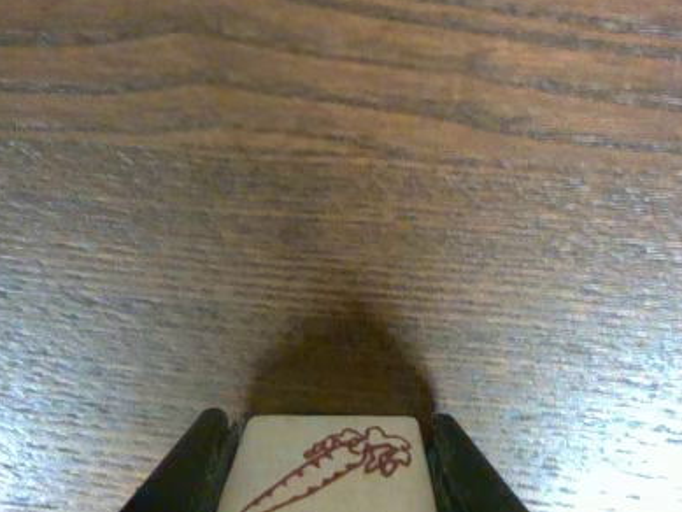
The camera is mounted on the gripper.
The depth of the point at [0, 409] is 105 mm.
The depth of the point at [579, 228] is 92 mm.
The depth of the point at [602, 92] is 87 mm.
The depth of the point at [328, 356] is 99 mm.
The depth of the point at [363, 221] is 93 mm.
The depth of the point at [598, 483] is 100 mm.
